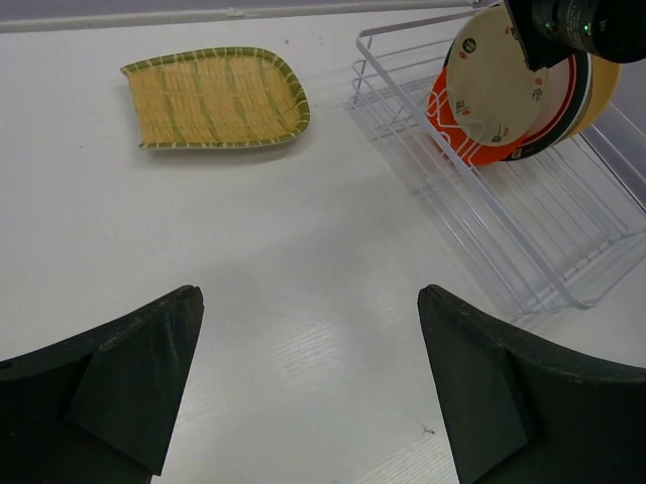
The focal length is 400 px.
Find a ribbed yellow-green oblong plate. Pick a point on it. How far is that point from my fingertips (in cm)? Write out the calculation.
Where the fingertips would meet: pixel (310, 290), depth ~ 14.9 cm
Ribbed yellow-green oblong plate: pixel (223, 96), depth ~ 51.0 cm
Forward = object depth - fingertip depth = 51.0 - 14.9 = 36.1 cm
Right of the fingertips ~ -12.7 cm
Down from the fingertips ~ -21.3 cm
Total distance = sqrt(forward**2 + right**2 + down**2) = sqrt(36.1**2 + (-12.7)**2 + (-21.3)**2) = 43.8 cm
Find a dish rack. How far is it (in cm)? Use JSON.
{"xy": [546, 227], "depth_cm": 55.9}
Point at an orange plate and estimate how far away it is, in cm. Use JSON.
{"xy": [478, 155], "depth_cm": 52.9}
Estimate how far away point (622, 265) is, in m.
0.562
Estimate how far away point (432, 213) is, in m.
0.520
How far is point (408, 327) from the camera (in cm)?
43.6
